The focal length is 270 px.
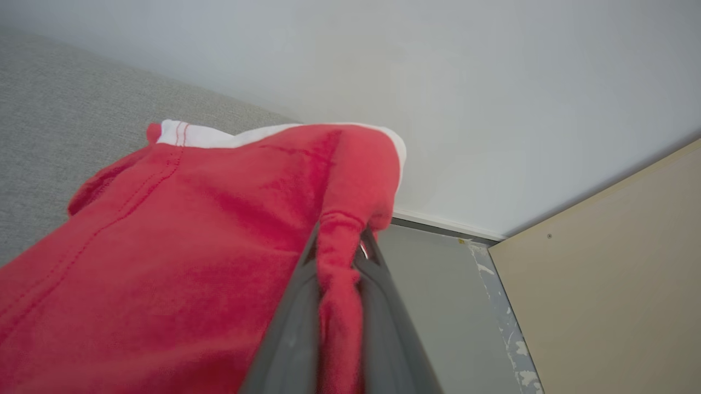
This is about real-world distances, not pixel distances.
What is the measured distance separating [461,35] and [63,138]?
47.9 cm

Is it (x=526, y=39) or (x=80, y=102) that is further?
(x=526, y=39)

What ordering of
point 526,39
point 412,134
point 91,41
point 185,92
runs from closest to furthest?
1. point 185,92
2. point 91,41
3. point 526,39
4. point 412,134

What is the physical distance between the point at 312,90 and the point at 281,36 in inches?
3.48

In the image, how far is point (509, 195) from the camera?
2.324 ft

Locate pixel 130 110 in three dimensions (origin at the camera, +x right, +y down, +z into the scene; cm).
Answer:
(-19.1, -9.2, 22.4)

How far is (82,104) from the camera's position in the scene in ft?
0.673

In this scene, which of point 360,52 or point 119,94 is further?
point 360,52

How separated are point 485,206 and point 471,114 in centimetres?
32.4

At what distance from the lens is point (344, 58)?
1.331 ft

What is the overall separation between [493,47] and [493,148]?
219 millimetres

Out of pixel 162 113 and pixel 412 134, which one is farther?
pixel 412 134

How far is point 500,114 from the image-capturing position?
1.688 ft

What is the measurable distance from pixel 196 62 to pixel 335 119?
0.227 meters

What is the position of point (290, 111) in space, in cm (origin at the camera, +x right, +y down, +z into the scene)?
(-10.5, -18.3, 46.1)

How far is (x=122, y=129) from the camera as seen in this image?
0.209m

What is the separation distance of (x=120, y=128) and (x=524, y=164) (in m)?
0.715

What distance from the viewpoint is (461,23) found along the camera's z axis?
38.2cm

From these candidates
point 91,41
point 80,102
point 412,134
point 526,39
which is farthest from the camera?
point 412,134

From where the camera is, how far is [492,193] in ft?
2.321

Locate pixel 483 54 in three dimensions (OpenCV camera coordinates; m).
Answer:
(0.211, -0.261, 0.422)

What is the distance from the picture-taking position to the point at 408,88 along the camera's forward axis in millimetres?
456

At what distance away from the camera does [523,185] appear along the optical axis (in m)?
0.666
